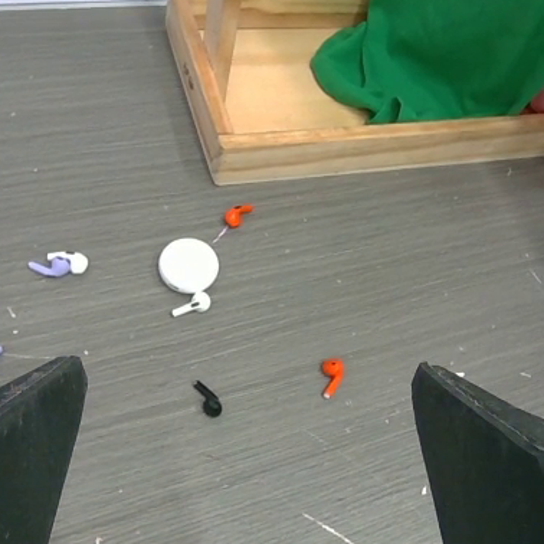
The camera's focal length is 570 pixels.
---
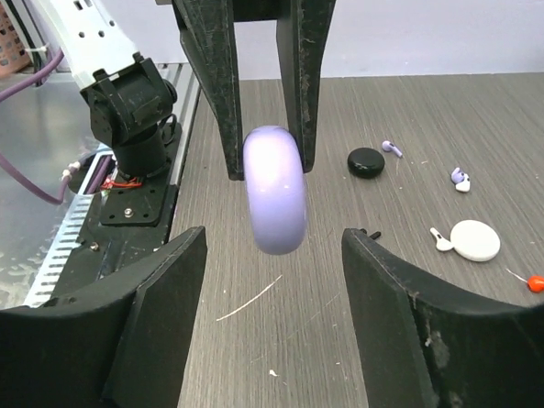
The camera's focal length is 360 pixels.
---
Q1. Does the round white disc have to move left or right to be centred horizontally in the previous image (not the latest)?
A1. right

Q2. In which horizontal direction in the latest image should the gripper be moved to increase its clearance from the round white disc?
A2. left

